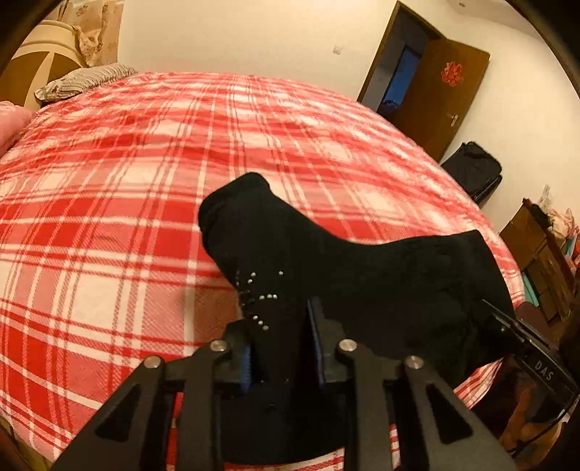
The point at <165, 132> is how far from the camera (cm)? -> Looks like 30.8 cm.
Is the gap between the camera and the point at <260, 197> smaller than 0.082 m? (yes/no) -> no
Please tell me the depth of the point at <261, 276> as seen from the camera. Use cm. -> Depth: 10.1 cm.
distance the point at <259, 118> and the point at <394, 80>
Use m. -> Just about 4.461 m.
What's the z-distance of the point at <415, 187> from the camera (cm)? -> I'd say 43.0 cm.
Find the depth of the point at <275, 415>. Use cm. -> Maybe 8.0 cm.
